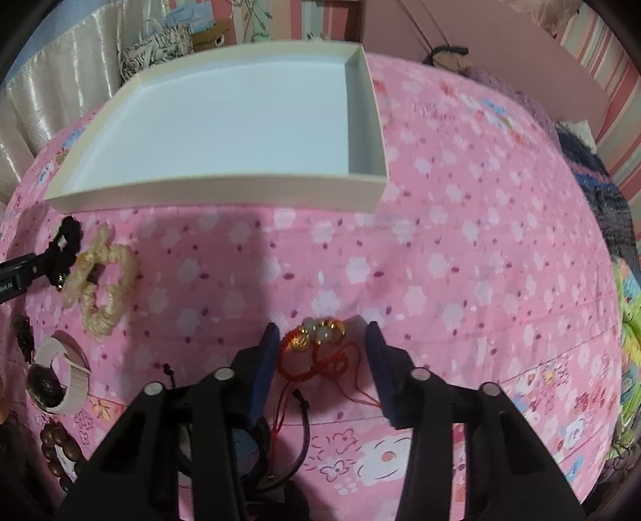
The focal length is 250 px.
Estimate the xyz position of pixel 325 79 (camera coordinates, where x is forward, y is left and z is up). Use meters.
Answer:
(0.221, -0.005, 0.205)

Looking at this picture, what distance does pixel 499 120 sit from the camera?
8.41 inches

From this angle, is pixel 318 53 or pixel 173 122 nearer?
pixel 173 122

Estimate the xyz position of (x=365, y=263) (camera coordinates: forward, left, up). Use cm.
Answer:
(14.5, -2.6, 0.0)

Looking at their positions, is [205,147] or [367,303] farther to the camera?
[205,147]

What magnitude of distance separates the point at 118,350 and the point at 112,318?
0.84 inches

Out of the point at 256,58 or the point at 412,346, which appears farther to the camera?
the point at 256,58

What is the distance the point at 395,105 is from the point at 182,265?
23.2 cm

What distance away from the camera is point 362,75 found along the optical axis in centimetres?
19.1

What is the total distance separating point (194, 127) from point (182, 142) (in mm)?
21

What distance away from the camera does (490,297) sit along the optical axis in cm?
13.5

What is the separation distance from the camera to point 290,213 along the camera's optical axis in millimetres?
156

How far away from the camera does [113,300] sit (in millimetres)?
116

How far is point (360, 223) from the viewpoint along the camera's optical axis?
0.506ft

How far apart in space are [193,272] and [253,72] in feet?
0.834

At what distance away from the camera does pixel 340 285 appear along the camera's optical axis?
139 millimetres

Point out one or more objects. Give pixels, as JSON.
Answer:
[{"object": "pale strap", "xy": [78, 386]}]

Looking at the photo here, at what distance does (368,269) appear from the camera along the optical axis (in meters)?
0.143
